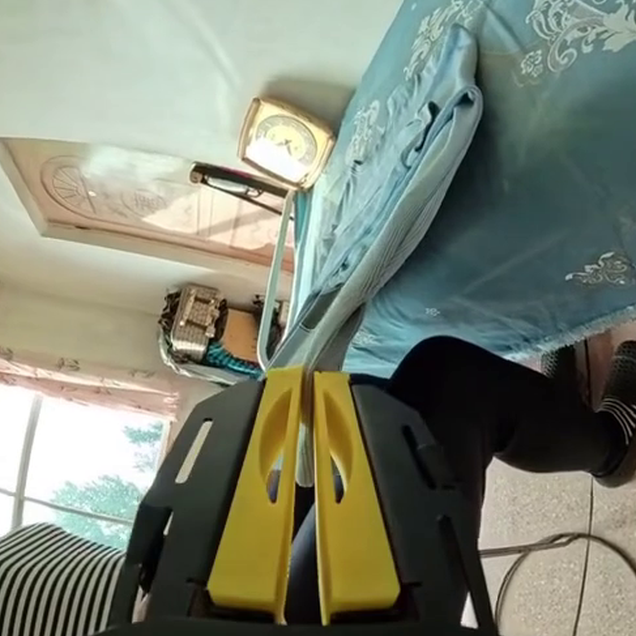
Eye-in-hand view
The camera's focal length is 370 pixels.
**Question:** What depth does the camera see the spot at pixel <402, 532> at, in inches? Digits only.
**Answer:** 2.5

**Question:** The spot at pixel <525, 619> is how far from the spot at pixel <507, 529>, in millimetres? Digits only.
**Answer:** 247

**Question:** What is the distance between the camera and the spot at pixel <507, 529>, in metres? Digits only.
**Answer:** 0.788

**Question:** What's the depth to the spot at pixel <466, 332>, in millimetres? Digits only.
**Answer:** 640

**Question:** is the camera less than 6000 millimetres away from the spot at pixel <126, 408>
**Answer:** Yep

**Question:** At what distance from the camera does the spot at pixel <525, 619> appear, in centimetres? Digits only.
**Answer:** 60.1

